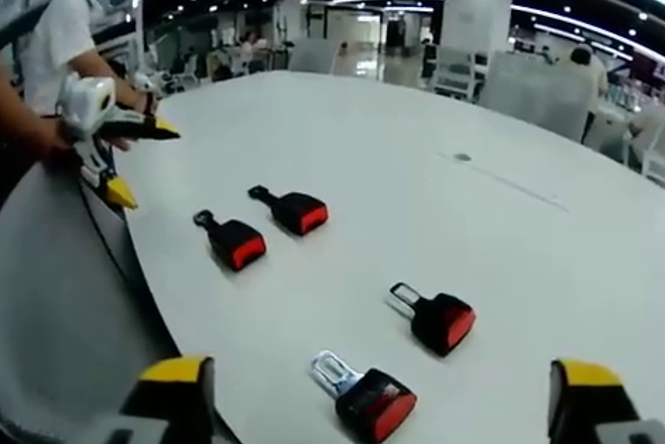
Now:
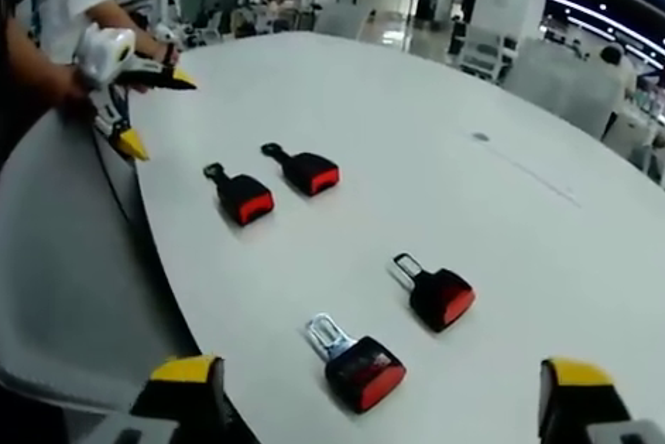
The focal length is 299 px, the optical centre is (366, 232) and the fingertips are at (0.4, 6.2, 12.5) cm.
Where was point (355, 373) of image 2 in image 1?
[366, 406]
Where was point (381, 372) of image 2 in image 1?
[392, 402]
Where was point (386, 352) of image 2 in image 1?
[394, 382]
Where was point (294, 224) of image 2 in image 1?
[287, 265]
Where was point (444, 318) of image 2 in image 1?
[447, 342]
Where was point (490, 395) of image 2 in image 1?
[502, 410]
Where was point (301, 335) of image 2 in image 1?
[307, 375]
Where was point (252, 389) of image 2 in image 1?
[264, 432]
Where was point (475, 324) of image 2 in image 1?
[478, 343]
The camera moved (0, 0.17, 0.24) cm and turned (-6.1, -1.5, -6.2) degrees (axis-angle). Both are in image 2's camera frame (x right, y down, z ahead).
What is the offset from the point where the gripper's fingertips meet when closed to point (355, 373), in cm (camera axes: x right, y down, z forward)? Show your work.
Same point in image 1: (366, 406)
Lens distortion: too large to triangulate
Estimated depth ~ 19.6 cm
Right of the camera ~ -0.8 cm
Down from the camera ~ 10.1 cm
Offset = (right, down, depth) - fingertips = (-0.8, 10.1, 19.6) - (0.4, 6.2, 12.5) = (-1.2, 3.9, 7.1) cm
Between the fingers? no
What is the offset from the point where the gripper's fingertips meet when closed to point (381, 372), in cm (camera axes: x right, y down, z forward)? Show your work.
Same point in image 1: (392, 402)
Lens distortion: too large to triangulate
Estimated depth ~ 20.0 cm
Right of the camera ~ 1.1 cm
Down from the camera ~ 10.2 cm
Offset = (right, down, depth) - fingertips = (1.1, 10.2, 20.0) - (0.4, 6.2, 12.5) = (0.7, 4.0, 7.5) cm
Between the fingers? no
